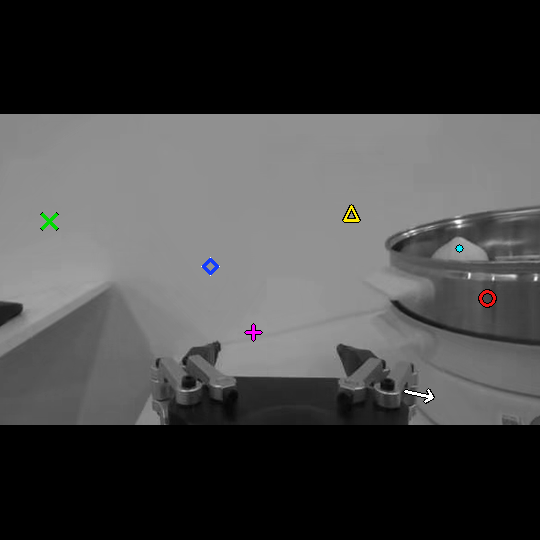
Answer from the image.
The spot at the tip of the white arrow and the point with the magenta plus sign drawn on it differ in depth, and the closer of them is the spot at the tip of the white arrow.
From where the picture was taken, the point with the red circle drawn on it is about 27.1 centimeters away.
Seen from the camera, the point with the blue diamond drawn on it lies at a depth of 65.4 centimeters.
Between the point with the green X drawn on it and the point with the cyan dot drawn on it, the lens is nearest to the point with the cyan dot drawn on it.
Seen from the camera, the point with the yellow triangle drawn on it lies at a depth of 64.4 centimeters.
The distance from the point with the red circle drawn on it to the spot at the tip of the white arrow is 15.2 centimeters.
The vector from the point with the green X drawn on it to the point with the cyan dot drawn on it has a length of 75.0 centimeters.
